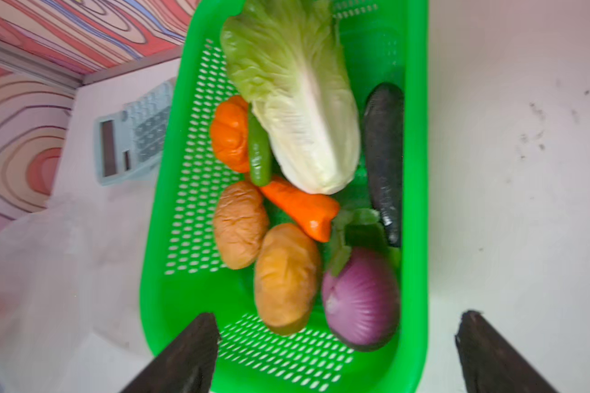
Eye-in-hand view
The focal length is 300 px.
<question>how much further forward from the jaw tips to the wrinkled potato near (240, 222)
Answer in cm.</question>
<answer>18.7 cm.</answer>
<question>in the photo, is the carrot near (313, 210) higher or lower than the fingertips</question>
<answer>Higher.</answer>
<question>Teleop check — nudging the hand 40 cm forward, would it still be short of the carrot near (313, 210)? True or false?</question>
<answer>False.</answer>
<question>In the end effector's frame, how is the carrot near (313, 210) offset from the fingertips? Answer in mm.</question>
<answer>19 mm to the left, 87 mm down and 172 mm forward.</answer>
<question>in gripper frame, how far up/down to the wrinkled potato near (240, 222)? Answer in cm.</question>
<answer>11.0 cm down.</answer>
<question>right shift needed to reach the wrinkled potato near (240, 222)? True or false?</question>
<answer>False.</answer>
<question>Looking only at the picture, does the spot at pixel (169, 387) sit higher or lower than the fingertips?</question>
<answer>Lower.</answer>
